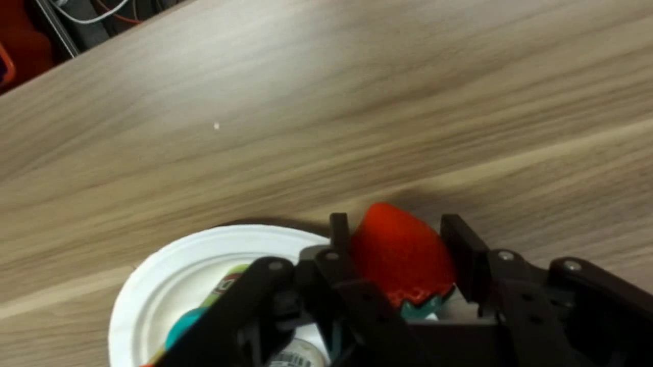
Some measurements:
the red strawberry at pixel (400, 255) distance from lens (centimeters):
14.7
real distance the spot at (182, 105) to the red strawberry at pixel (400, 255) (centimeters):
13.7
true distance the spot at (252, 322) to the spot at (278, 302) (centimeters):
1.6
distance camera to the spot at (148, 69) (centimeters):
19.5
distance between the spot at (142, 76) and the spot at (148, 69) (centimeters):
0.5
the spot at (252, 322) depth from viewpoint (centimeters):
9.5
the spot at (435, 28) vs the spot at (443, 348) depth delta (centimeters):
8.0
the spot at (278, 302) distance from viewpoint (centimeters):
11.1
